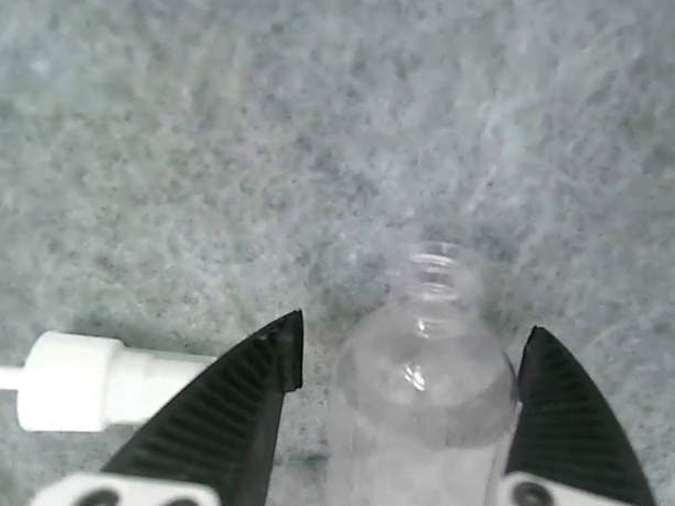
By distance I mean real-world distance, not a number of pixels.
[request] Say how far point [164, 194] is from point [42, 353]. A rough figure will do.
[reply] My estimate is 5 cm.
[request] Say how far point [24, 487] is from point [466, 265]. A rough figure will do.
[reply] My estimate is 15 cm.
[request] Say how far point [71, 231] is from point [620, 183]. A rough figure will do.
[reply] My estimate is 14 cm.
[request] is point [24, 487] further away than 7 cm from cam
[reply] yep
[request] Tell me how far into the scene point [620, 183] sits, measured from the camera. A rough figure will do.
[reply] Point [620, 183] sits about 13 cm away.
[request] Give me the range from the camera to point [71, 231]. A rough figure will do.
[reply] Maybe 12 cm.
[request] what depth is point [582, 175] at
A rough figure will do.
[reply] I'd say 13 cm.
